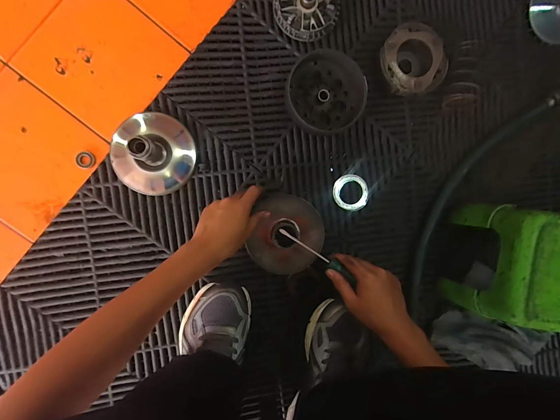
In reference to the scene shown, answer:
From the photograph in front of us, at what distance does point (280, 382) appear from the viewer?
51.2cm

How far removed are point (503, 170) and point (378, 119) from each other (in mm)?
257

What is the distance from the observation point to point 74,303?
47.3 cm

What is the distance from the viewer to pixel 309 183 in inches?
19.93

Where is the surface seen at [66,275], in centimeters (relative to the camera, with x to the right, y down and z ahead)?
(-35.6, 10.9, 46.9)

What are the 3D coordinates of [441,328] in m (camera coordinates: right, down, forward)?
(0.294, 0.216, 0.512)

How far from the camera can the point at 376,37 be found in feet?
1.638

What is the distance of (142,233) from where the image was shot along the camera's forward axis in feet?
1.553

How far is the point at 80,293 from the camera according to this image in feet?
1.549

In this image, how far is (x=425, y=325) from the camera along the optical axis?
0.519 meters

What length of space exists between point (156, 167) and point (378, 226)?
1.318 feet

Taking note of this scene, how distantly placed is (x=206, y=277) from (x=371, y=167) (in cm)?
35.3

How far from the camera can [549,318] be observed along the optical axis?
39.1 cm

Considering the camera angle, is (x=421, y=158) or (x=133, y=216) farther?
(x=421, y=158)

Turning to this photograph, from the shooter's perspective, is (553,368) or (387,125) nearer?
(387,125)

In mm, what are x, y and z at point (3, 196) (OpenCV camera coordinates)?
(-440, -22, 447)

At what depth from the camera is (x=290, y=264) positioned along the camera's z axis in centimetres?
49.6

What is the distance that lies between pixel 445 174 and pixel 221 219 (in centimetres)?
41.2

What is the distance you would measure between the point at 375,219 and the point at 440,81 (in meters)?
0.258

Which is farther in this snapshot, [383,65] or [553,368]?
[553,368]

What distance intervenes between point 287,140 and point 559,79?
0.496 metres
